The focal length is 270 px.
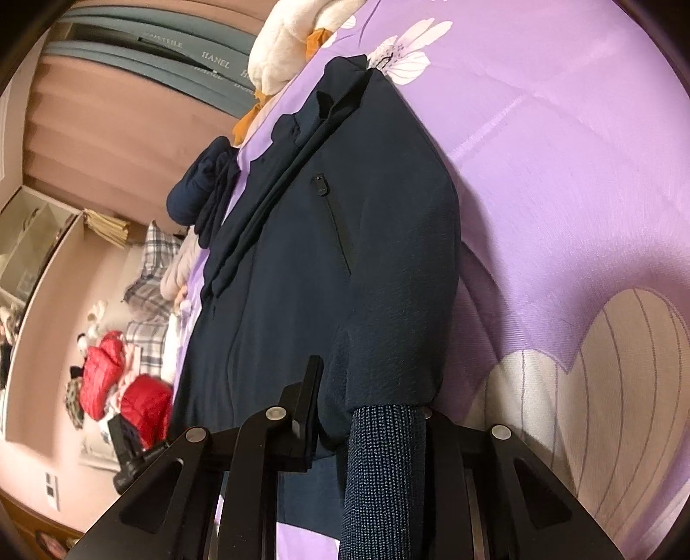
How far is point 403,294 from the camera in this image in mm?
96

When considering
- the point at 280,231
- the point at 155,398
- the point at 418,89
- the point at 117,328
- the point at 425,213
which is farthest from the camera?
the point at 117,328

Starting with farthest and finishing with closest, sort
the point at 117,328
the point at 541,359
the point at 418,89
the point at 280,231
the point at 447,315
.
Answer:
the point at 117,328 > the point at 280,231 > the point at 418,89 > the point at 447,315 > the point at 541,359

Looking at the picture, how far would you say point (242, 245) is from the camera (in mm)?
362

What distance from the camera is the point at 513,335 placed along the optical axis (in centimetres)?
8.1

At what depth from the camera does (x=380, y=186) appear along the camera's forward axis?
0.498 feet

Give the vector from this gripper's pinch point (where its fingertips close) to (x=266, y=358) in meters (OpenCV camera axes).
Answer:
(-0.061, 0.012, 0.067)

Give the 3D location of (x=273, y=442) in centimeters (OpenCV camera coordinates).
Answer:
(-2.1, 4.4, 6.9)

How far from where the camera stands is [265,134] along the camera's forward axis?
1.940ft

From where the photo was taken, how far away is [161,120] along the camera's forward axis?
957 millimetres

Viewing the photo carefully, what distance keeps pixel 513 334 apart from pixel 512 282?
0.019m

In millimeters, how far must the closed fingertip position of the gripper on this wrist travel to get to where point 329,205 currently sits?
127

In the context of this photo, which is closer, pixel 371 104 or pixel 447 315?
pixel 447 315

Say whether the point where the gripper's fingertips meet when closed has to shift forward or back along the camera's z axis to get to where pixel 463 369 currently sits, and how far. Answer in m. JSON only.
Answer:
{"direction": "back", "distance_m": 0.037}

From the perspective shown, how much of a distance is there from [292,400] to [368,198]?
123 mm

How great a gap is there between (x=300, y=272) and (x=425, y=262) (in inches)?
4.60

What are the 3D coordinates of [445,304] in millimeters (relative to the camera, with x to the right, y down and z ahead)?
(37, 3, 93)

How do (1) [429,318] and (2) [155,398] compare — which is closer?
(1) [429,318]

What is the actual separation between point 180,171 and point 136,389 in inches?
49.57

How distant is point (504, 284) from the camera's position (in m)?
0.089

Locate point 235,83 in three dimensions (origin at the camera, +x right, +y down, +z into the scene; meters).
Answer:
(-0.552, -1.073, 0.945)

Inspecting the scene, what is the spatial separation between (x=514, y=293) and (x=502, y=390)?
0.117 ft

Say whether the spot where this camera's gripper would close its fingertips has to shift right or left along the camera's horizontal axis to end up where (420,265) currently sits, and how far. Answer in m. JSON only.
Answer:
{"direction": "right", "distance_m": 0.028}

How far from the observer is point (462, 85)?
12.8 cm

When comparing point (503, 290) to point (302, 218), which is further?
point (302, 218)

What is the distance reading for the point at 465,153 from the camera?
11.7 centimetres

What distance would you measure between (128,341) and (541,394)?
4.550ft
